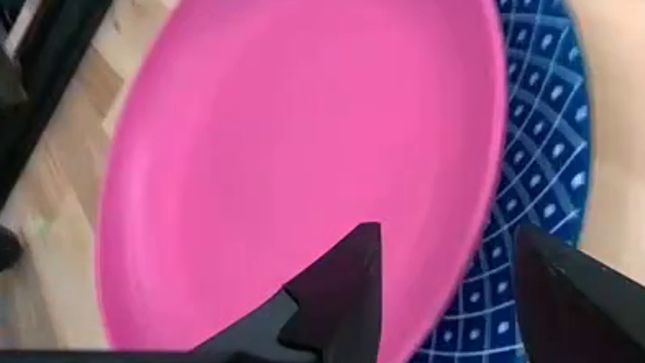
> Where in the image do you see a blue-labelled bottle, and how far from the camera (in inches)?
no blue-labelled bottle visible
